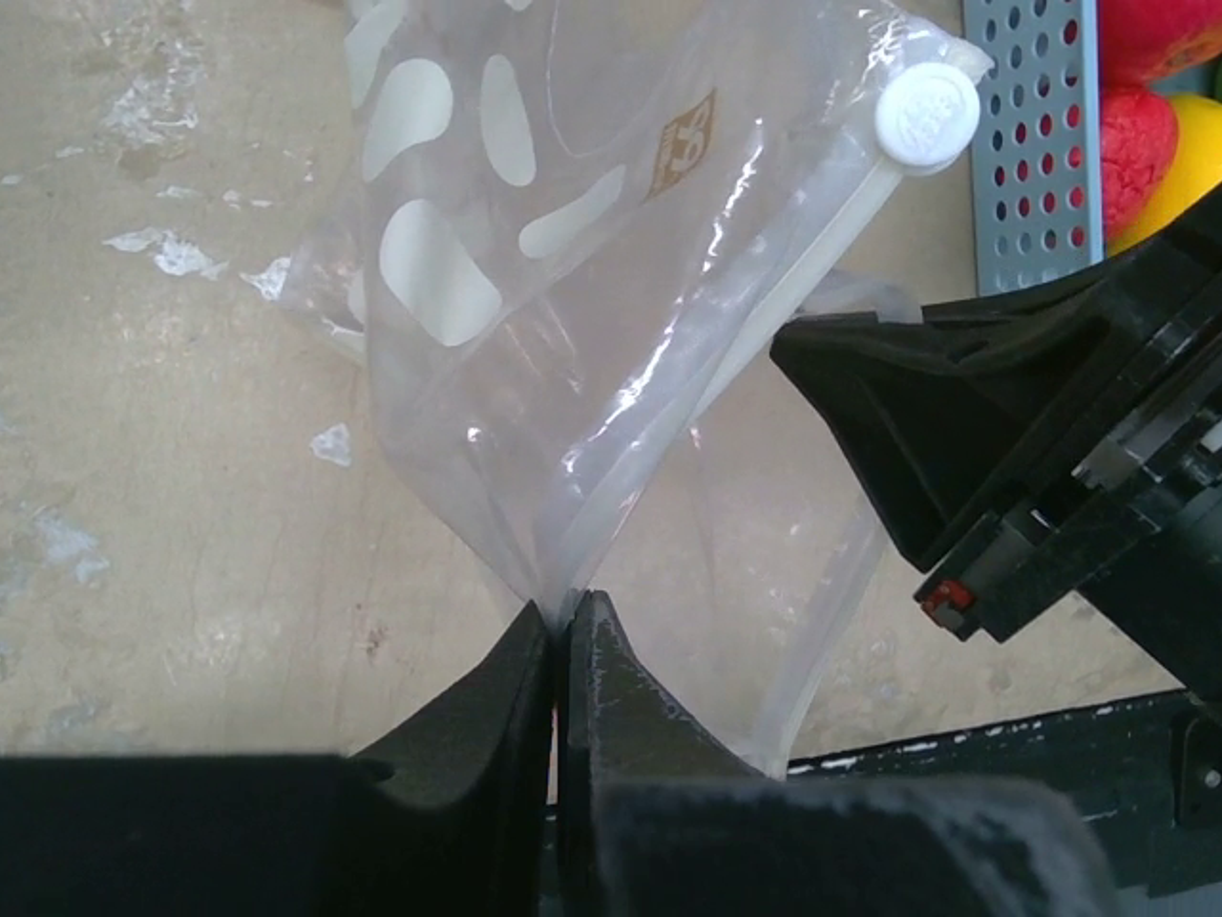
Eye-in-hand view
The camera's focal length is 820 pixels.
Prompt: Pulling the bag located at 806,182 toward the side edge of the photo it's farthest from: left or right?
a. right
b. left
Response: b. left

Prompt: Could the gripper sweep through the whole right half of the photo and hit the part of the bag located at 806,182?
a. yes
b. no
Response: a. yes

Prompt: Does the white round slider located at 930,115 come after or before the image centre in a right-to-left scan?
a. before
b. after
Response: a. before

